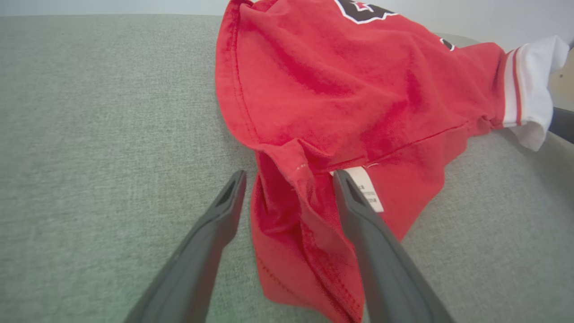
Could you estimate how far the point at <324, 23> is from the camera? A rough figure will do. Close to 17 cm.
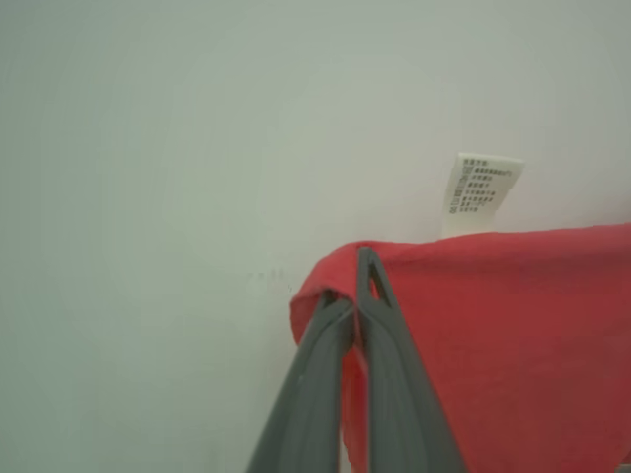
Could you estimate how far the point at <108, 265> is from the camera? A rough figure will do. Close to 18 cm.
